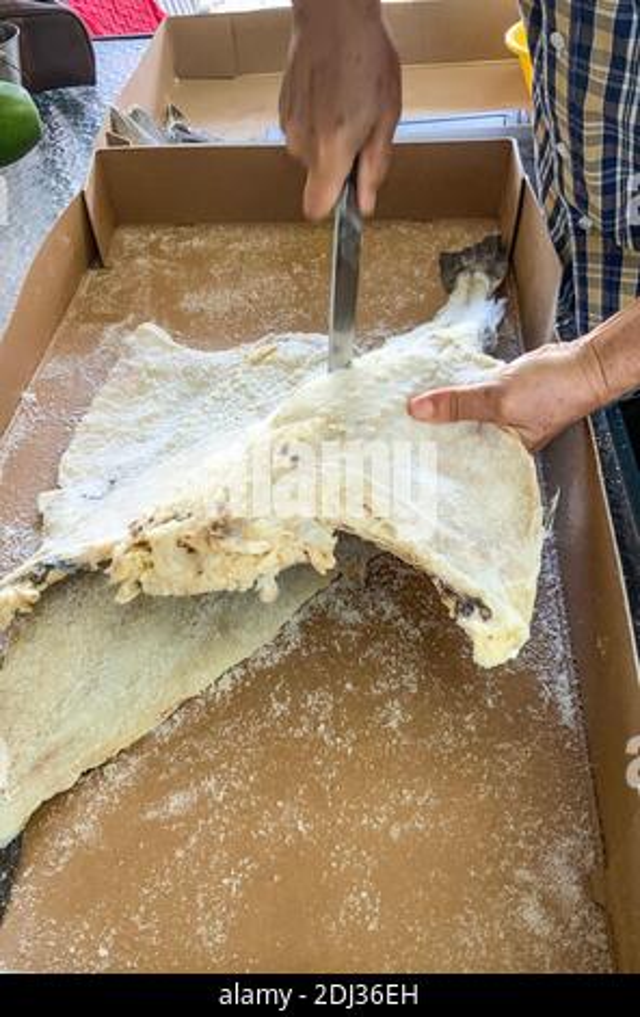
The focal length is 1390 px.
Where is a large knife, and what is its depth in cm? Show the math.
Position in the image: (344, 275)
Edges: (338, 368), (355, 163)
Apparent size = √((355 - 338)² + (368 - 163)²) = 206 px
Actual size ≈ 14.8 cm
Distance = focal length · actual size / apparent size = 1390 · 14.8 / 206 = 99.9 cm
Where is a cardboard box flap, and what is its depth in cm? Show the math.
Position in the image: (282, 187)
Edges: (87, 191), (515, 178)
Apparent size = √((515 - 87)² + (191 - 178)²) = 428 px
Actual size ≈ 41.1 cm
Distance = focal length · actual size / apparent size = 1390 · 41.1 / 428 = 133.5 cm
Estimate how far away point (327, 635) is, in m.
1.015
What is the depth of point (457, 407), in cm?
96.7
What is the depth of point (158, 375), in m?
1.181
